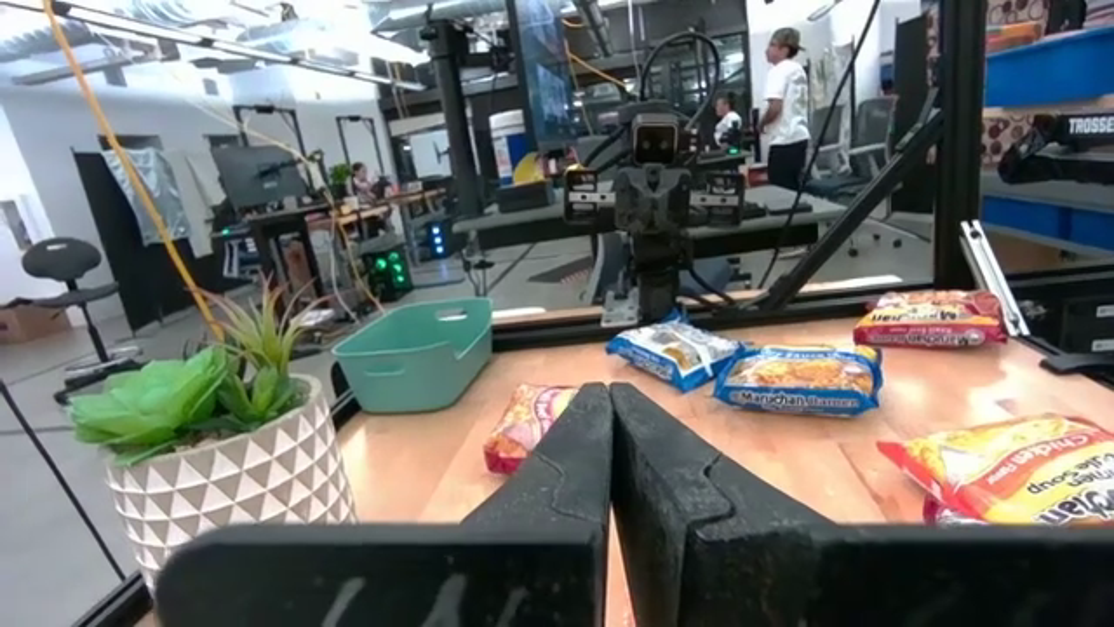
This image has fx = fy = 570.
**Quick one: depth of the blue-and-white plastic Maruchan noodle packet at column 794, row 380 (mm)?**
The depth is 484 mm.

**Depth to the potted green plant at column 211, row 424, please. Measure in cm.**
It's 33.0 cm away.

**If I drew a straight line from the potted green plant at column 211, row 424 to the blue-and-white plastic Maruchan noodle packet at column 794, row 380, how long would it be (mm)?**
Around 436 mm.

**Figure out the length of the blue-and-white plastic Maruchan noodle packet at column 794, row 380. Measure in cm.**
around 13.4 cm

